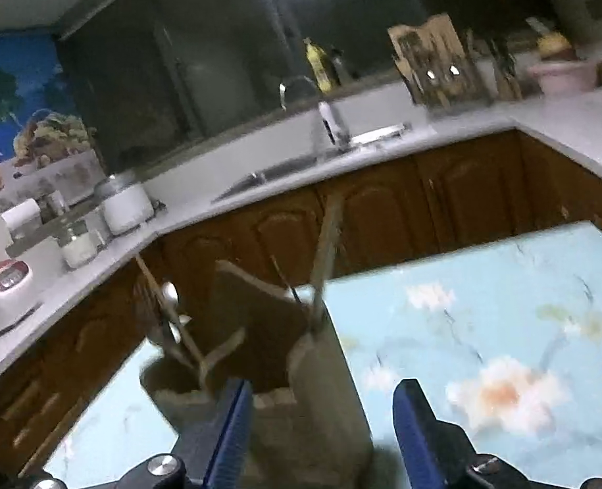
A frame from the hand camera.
How far away does the spot at (231, 338) sit from the point where this was shot?
A. 0.3 metres B. 0.2 metres
=> A
How far away does the spot at (366, 326) sit from the point where this was shot?
A. 0.5 metres B. 0.2 metres C. 0.1 metres
=> A
How far away does the spot at (425, 131) sit from the point where this was shot?
A. 1.3 metres B. 0.8 metres C. 2.3 metres
=> A
How far away does the spot at (363, 152) sit from the point where this was shot?
A. 6.6 metres B. 3.0 metres C. 1.4 metres
=> C
How far away does the spot at (160, 155) sit from the point where this was shot?
A. 8.7 metres B. 4.5 metres C. 2.3 metres D. 1.2 metres
=> C
